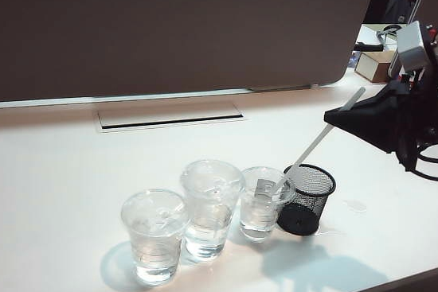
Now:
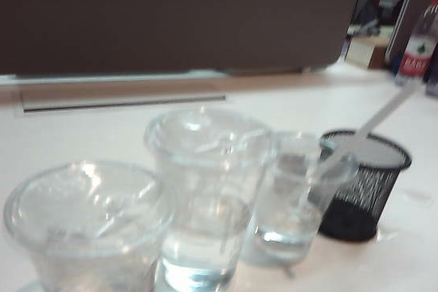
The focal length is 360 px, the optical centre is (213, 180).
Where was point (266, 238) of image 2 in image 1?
[244, 227]
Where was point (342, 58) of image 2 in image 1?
[351, 70]
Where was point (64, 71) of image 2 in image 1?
[126, 93]
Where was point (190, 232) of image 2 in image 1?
[198, 226]
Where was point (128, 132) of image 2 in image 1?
[169, 147]
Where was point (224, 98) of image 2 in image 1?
[241, 116]
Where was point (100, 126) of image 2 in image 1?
[151, 141]
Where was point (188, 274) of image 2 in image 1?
[197, 246]
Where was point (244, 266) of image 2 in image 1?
[231, 243]
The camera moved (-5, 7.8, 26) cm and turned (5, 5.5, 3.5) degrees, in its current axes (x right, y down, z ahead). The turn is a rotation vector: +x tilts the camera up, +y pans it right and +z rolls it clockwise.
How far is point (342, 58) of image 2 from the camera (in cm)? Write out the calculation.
Match in image 1: (351, 70)
Lens distortion: small
Without the rotation = (351, 70) rotated by (-5, -5.5, -3.5) degrees = (304, 100)
Shift in y = 100 - 58 = 42 px
Pixels from centre = 100 - 180 = -80 px
Depth = (focal length * move down - pixels from centre * move ahead) / shift = (360 * 7.8 - (-80) * 26) / 42 = (2808 - (-2080)) / 42 = 4888 / 42 = 116.4 cm
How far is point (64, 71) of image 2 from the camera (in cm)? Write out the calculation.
Match in image 1: (126, 93)
Lens distortion: small
Without the rotation = (126, 93) rotated by (-5, -5.5, -3.5) degrees = (86, 130)
Shift in y = 130 - 71 = 59 px
Pixels from centre = 130 - 180 = -50 px
Depth = (focal length * move down - pixels from centre * move ahead) / shift = (360 * 7.8 - (-50) * 26) / 59 = (2808 - (-1300)) / 59 = 4108 / 59 = 69.6 cm
